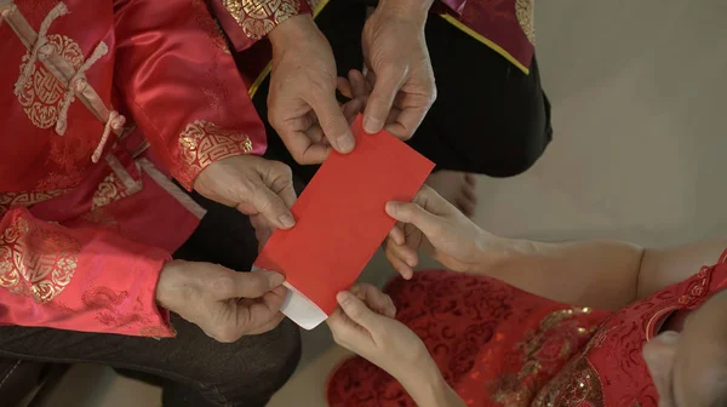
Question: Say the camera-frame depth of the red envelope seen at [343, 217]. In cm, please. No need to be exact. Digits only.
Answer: 75

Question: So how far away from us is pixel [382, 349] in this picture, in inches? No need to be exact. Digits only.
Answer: 30

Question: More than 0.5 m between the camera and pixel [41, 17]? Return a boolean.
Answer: true

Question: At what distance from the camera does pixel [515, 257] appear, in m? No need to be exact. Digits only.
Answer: 0.87

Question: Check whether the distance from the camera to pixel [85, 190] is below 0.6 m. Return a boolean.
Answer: false

